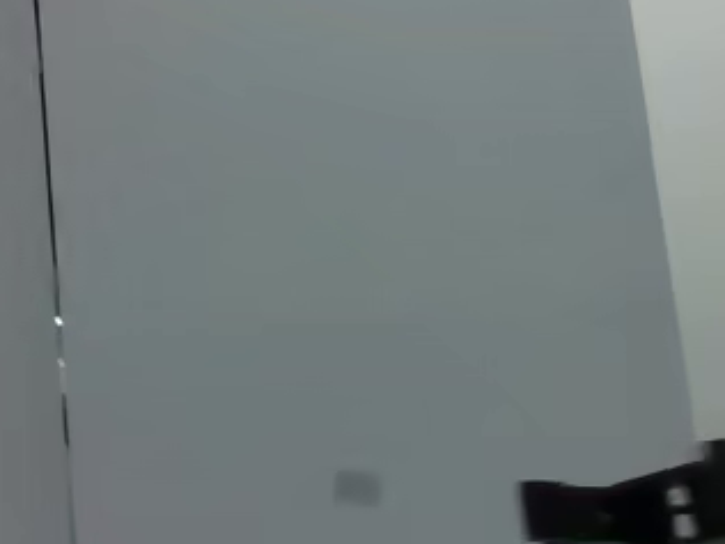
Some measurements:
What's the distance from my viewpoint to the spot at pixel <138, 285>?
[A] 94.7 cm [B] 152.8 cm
A
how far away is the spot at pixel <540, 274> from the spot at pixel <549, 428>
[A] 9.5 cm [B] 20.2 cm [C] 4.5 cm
A
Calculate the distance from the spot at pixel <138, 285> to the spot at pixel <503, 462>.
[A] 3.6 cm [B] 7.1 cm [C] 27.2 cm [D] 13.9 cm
C
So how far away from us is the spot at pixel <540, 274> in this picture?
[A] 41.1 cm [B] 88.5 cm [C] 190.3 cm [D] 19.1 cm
B
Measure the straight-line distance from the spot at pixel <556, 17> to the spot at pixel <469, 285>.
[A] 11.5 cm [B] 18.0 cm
B
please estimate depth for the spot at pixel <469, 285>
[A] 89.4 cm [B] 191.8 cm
A
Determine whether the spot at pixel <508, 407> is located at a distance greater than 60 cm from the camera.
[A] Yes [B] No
A
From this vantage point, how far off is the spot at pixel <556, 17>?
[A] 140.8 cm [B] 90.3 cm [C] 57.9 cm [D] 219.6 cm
B
